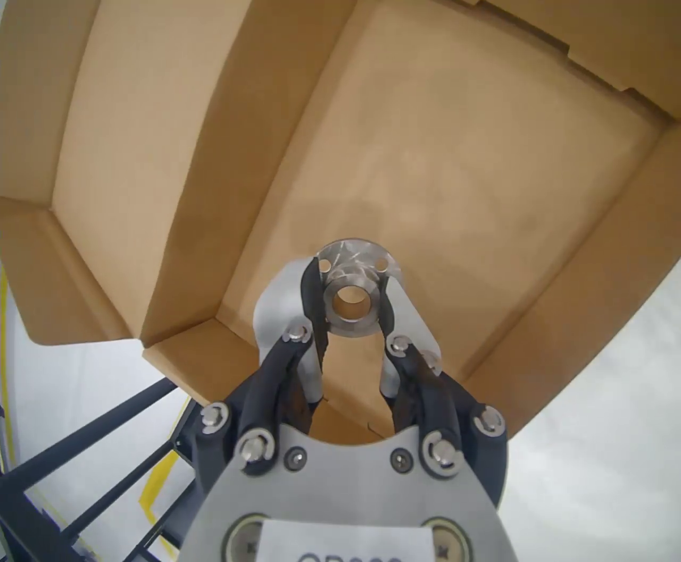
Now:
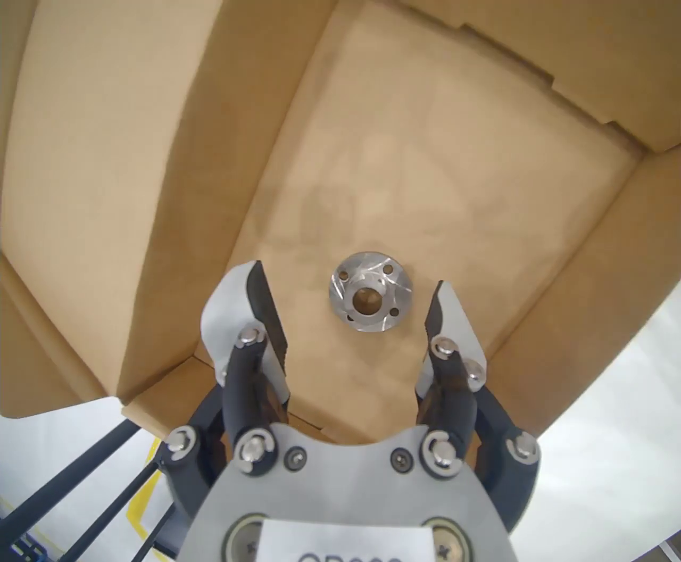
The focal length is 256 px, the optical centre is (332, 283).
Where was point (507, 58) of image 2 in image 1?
[526, 31]
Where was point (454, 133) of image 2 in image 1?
[474, 101]
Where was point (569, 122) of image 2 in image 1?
[589, 91]
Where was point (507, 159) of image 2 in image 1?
[528, 127]
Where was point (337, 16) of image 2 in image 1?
out of view
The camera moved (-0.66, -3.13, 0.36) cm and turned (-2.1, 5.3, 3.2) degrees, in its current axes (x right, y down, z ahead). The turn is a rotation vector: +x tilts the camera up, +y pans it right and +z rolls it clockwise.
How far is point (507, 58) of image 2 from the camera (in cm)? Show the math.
Same point in image 1: (526, 31)
Lens distortion: too large to triangulate
Estimated depth: about 13.2 cm
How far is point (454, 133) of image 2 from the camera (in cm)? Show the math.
Same point in image 1: (474, 101)
Lens distortion: too large to triangulate
Estimated depth: about 14.7 cm
